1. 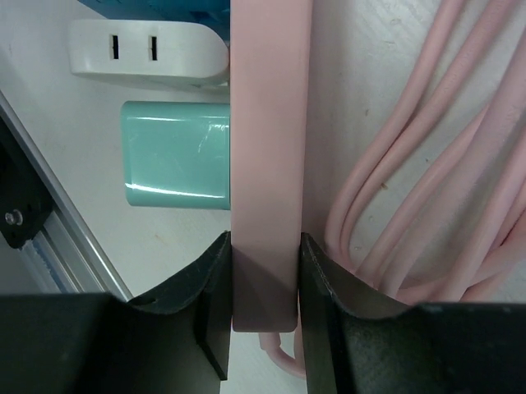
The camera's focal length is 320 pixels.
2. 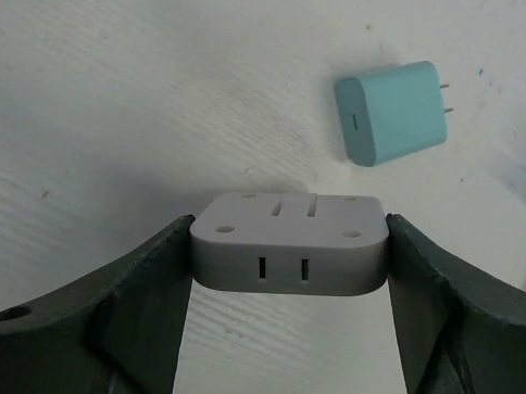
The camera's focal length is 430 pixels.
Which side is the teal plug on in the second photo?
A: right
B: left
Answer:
A
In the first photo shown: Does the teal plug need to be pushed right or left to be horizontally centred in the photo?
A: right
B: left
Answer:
A
